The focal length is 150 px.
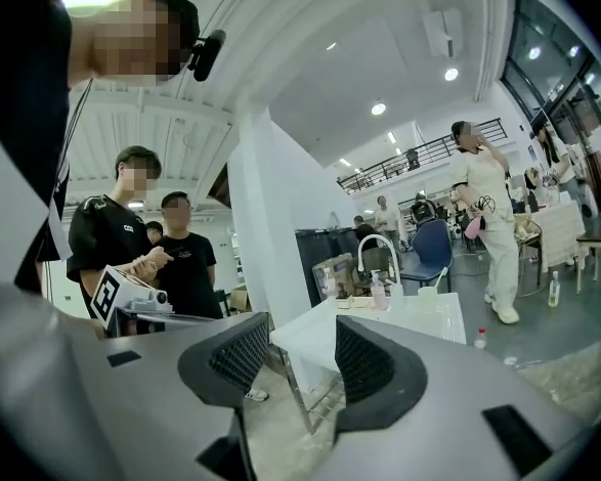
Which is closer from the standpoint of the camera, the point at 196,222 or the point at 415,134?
the point at 196,222

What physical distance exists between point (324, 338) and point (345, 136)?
23.550 ft

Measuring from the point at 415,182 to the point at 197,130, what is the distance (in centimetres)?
649.0

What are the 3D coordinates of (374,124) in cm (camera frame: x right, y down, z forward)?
(287.6, -457.7, 486.8)

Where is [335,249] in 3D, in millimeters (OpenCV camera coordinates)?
(501, 125, 2181)

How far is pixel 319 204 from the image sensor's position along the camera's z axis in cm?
309.8

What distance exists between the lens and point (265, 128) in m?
1.186

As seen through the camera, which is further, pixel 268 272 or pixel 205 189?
pixel 205 189

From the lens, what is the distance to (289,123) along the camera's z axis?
4.822m

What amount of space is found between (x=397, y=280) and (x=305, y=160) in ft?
10.638

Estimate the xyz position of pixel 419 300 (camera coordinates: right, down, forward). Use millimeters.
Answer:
(522, 264, 552)

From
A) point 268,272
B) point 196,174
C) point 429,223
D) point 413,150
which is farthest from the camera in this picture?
point 413,150

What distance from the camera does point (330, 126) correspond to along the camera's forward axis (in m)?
5.085

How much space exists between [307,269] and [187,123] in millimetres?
2202

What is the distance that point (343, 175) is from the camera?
688.3 cm

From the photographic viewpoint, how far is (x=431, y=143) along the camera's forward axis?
13.016 feet

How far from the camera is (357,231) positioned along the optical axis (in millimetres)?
2479

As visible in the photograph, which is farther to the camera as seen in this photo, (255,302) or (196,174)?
(196,174)

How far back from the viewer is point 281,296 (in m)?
1.006

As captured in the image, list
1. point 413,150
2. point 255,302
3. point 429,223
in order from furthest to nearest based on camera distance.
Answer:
point 413,150, point 255,302, point 429,223

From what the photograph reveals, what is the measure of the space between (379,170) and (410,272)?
6024 mm

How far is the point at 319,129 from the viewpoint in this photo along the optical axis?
524.1 centimetres

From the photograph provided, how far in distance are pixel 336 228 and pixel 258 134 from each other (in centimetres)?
152.8
